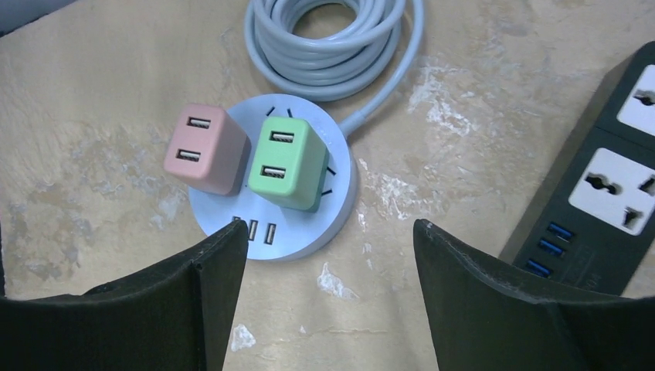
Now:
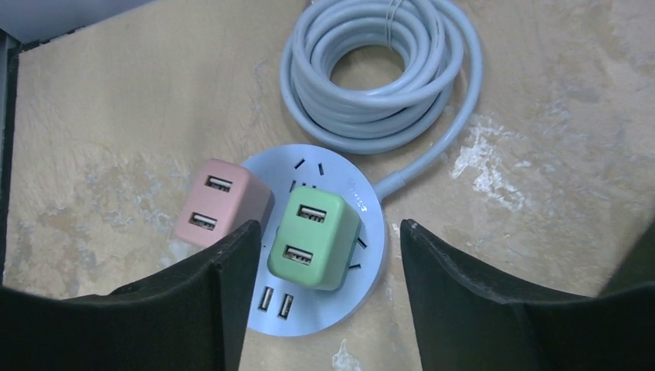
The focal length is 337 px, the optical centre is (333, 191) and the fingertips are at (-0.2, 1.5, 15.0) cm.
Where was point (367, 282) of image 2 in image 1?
[338, 204]
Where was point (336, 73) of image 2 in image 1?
[297, 30]
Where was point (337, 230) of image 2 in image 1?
[305, 149]
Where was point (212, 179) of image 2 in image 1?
[193, 120]
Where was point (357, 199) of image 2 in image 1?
[323, 135]
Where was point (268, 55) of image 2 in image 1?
[233, 22]
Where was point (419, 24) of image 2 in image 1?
out of view
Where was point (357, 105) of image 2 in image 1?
[318, 50]
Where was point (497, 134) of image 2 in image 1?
[444, 71]
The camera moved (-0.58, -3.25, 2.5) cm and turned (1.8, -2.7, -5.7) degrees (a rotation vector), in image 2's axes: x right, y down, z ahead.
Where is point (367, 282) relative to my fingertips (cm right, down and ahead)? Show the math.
Same point in image 1: (338, 204)
Lens distortion: small
Corrected for the turn = (338, 204) rotated by (-1.8, 2.7, 5.7) degrees = (352, 216)
Shift in y = 216 - 282 = -66 px
Pixels from centre = 216 - 191 = 25 px
Depth = (focal length · move down - pixels from centre · move ahead) / shift = (337 · (-3.25) - 25 · 2.5) / (-66) = (-1095.25 - 62.5) / (-66) = -1157.75 / (-66) = 17.5 cm
Right of the camera = (x - centre x) · depth / focal length = (367 - 333) · 17.5 / 337 = 1.8 cm
Down from the camera = (y - centre y) · depth / focal length = (282 - 191) · 17.5 / 337 = 4.7 cm
From the fingertips = (right, down, depth) - fingertips = (1.8, 4.7, 17.5) - (-0.2, 1.5, 15.0) = (2.0, 3.2, 2.5) cm
Between the fingers? no
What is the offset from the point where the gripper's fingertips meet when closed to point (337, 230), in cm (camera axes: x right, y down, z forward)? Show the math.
Same point in image 1: (305, 149)
Lens distortion: small
Corrected for the turn = (305, 149) rotated by (-1.8, 2.7, 5.7) degrees = (325, 158)
Shift in y = 158 - 230 = -72 px
Pixels from centre = 158 - 191 = -33 px
Depth = (focal length · move down - pixels from centre · move ahead) / shift = (337 · (-3.25) - (-33) · 2.5) / (-72) = (-1095.25 - (-82.5)) / (-72) = -1012.75 / (-72) = 14.1 cm
Right of the camera = (x - centre x) · depth / focal length = (337 - 333) · 14.1 / 337 = 0.2 cm
Down from the camera = (y - centre y) · depth / focal length = (230 - 191) · 14.1 / 337 = 1.6 cm
From the fingertips = (right, down, depth) - fingertips = (0.2, 1.6, 14.1) - (-0.2, 1.5, 15.0) = (0.4, 0.1, -0.9) cm
Between the fingers? yes
